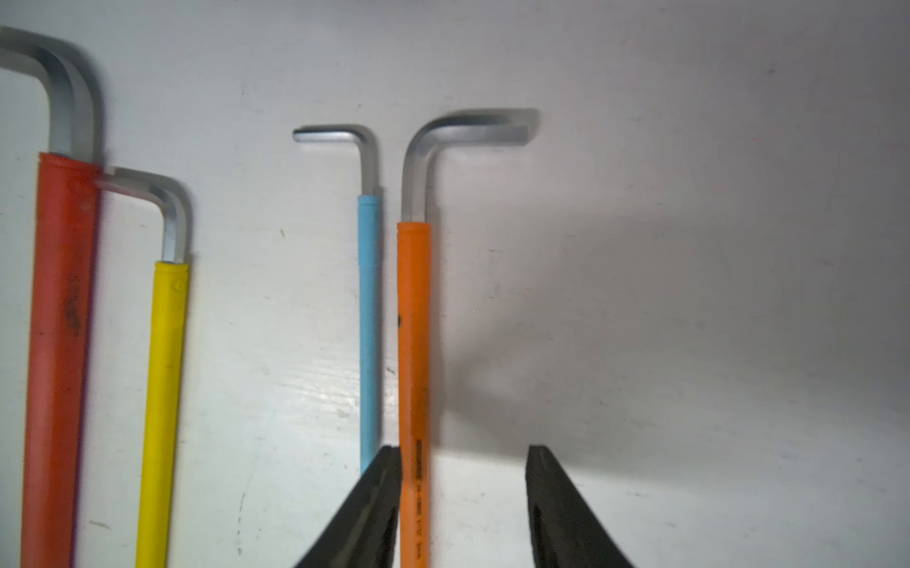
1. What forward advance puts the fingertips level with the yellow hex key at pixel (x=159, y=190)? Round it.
6 centimeters
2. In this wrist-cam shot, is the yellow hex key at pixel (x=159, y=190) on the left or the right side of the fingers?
left
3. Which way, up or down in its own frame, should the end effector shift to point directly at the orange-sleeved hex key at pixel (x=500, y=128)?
up
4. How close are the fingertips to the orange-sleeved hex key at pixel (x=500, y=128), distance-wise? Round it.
10 centimeters
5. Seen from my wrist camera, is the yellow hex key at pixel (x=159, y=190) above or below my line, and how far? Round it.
6 centimeters up
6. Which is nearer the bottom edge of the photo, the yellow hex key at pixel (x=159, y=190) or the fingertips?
the fingertips
